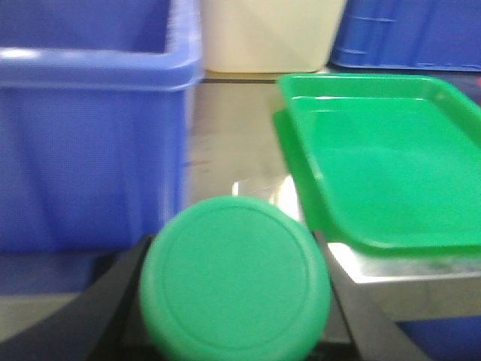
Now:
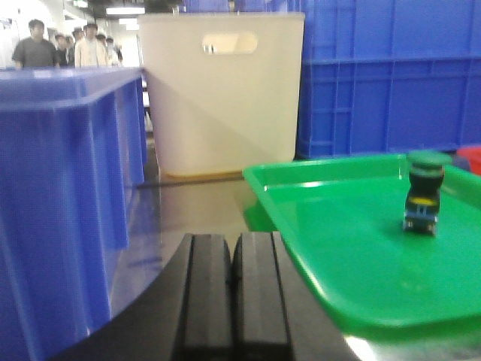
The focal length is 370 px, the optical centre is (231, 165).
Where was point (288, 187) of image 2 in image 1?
[314, 98]
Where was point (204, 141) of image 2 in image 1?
[244, 42]
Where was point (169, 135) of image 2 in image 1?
[212, 32]
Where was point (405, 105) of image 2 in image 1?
[446, 22]
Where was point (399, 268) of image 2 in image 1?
[392, 191]
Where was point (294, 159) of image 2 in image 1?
[326, 67]
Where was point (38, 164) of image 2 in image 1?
[155, 121]
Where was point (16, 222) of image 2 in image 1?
[137, 156]
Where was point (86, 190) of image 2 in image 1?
[178, 132]
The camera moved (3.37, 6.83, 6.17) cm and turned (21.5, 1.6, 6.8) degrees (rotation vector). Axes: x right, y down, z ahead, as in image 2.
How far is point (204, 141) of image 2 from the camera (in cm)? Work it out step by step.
Same point in image 1: (244, 42)
Lens distortion: small
Corrected for the turn = (244, 42) rotated by (-21.5, -1.6, -6.8) degrees = (227, 185)
Parallax in y = 185 - 141 = 44 px
Pixels from centre = 185 - 165 = 20 px
Depth = (focal length × move down - pixels from centre × move ahead) / parallax = (370 × 6.83 - 20 × 6.17) / 44 = (2527.1 - 123.4) / 44 = 2403.7 / 44 = 54.6 cm
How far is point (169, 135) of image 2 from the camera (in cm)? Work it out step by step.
Same point in image 1: (212, 32)
Lens distortion: small
Corrected for the turn = (212, 32) rotated by (-21.5, -1.6, -6.8) degrees = (196, 179)
Parallax in y = 179 - 135 = 44 px
Pixels from centre = 179 - 165 = 14 px
Depth = (focal length × move down - pixels from centre × move ahead) / parallax = (370 × 6.83 - 14 × 6.17) / 44 = (2527.1 - 86.38) / 44 = 2440.72 / 44 = 55.5 cm
